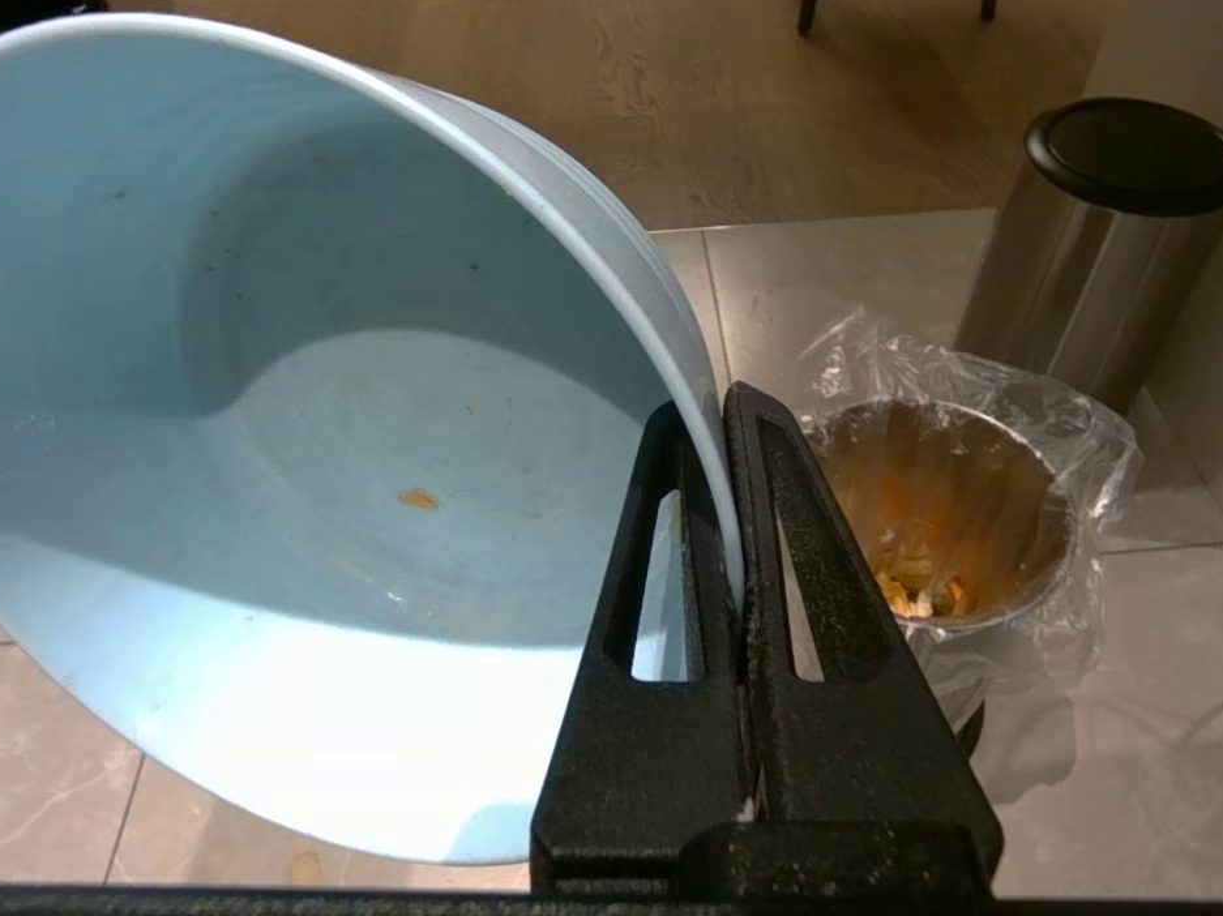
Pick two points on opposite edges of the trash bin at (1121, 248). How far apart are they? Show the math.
Real span ≈ 19.1 cm
Edges: (1005, 204), (1195, 277)
Span in the image = √((1195 - 1005)² + (277 - 204)²) = 204 px
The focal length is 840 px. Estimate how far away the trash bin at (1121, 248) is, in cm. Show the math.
Depth = focal length × real span / span in the image = 840 × 19.1 / 204 = 78.6 cm
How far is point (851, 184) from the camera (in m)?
1.331
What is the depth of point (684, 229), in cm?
127.0
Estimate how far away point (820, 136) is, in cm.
143.3
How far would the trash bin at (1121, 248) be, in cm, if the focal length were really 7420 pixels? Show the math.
Depth = focal length × real span / span in the image = 7420 × 19.1 / 204 = 694.7 cm
